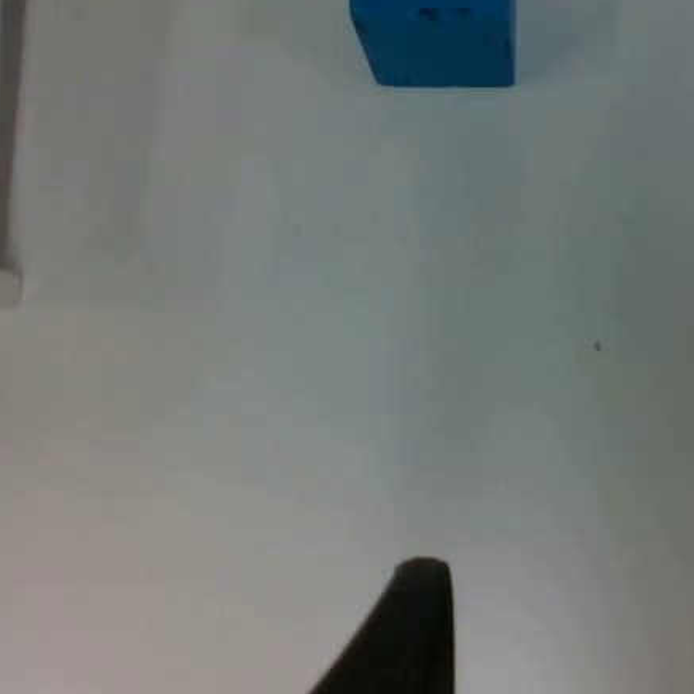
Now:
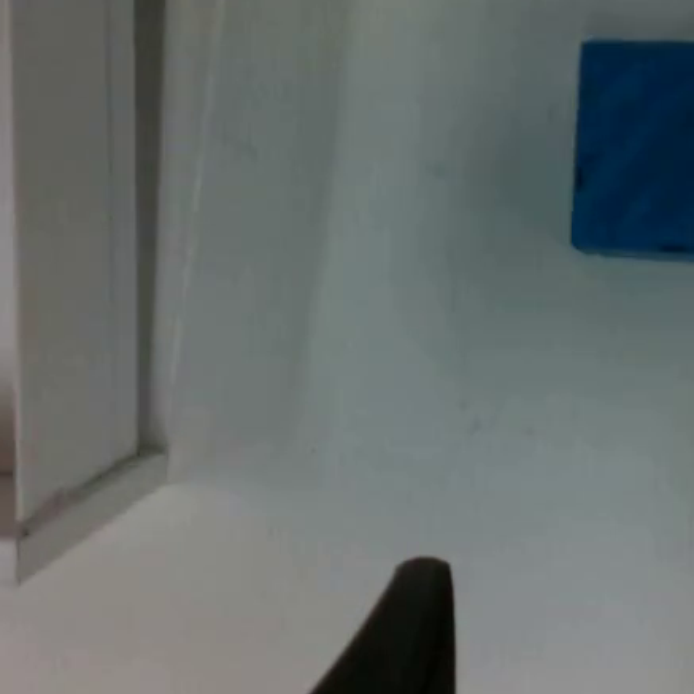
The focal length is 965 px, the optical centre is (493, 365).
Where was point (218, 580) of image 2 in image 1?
[53, 390]
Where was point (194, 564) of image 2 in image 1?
[31, 377]
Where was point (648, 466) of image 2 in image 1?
[440, 256]
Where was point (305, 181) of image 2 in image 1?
[143, 48]
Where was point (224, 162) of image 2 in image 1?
[73, 37]
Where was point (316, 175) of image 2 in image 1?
[153, 42]
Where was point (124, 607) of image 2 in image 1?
out of view
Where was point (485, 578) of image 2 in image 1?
[302, 365]
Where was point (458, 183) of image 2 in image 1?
[273, 42]
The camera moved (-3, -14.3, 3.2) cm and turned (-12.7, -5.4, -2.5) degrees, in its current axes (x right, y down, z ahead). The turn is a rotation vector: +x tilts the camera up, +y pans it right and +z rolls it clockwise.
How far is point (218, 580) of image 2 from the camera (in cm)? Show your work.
In image 1: (53, 390)
Lens distortion: small
Corrected for the turn = (53, 390) rotated by (12.7, 5.4, 2.5) degrees = (155, 160)
Parallax in y = 160 − 580 = -420 px
Pixels from centre = 160 − 365 = -205 px
Depth = (focal length × move down − pixels from centre × move ahead) / parallax = (965 × (-14.3) − (-205) × 3.2) / (-420) = (-13799.5 − (-656)) / (-420) = -13143.5 / (-420) = 31.3 cm
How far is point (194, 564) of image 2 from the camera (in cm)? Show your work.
In image 1: (31, 377)
Lens distortion: small
Corrected for the turn = (31, 377) rotated by (12.7, 5.4, 2.5) degrees = (134, 146)
Parallax in y = 146 − 564 = -418 px
Pixels from centre = 146 − 365 = -219 px
Depth = (focal length × move down − pixels from centre × move ahead) / parallax = (965 × (-14.3) − (-219) × 3.2) / (-418) = (-13799.5 − (-700.8)) / (-418) = -13098.7 / (-418) = 31.3 cm
